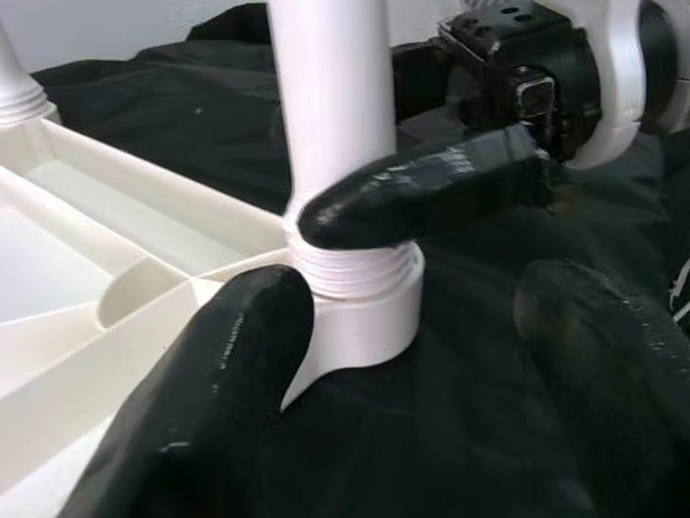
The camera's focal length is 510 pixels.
**What's the depth to the surface at <442, 72>, in cm? No need to be exact. Answer in a sentence.**
The range from the camera to the surface at <442, 72> is 19 cm.

**Is the surface at <422, 393> located more distant from the camera compared to the surface at <624, 142>?**
yes

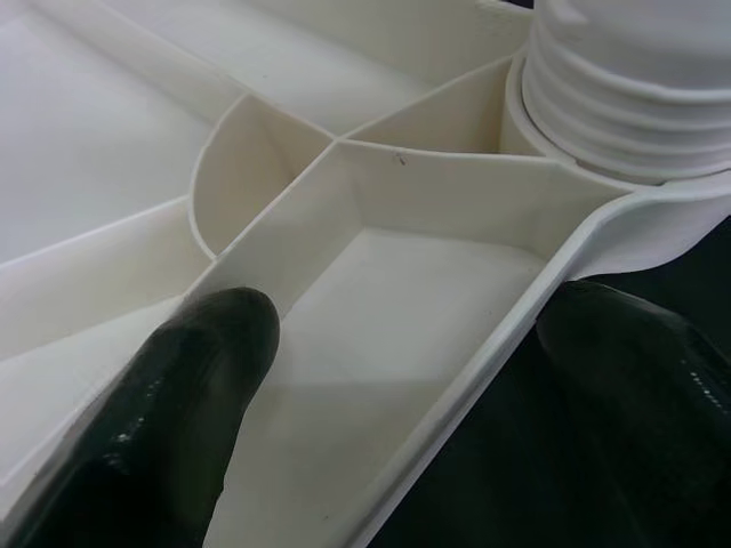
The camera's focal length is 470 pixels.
**What's the depth to the surface at <552, 34>, in cm? No need to be exact. Answer in a sentence.**
The range from the camera to the surface at <552, 34> is 8 cm.

**Is the surface at <675, 395> located more distant from the camera compared to the surface at <514, 217>?**
no

